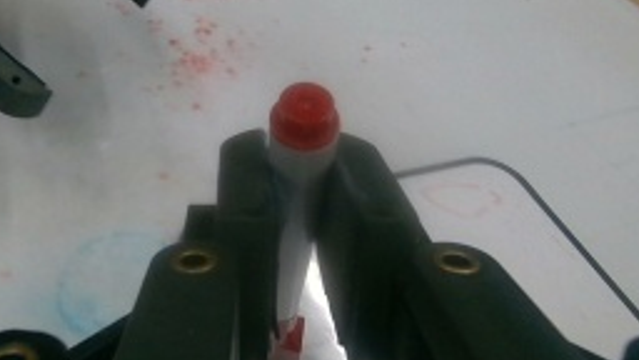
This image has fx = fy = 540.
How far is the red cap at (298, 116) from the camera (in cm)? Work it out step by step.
True size ≈ 1.1 cm
Endpoints: (270, 116), (338, 116)
Size in pixels = 338 - 270 = 68 px
Distance = focal length * true size / size in pixels = 540 * 1.1 / 68 = 8.7 cm
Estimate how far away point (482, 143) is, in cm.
26.4
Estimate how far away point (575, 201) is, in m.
0.245
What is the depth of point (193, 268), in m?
0.071
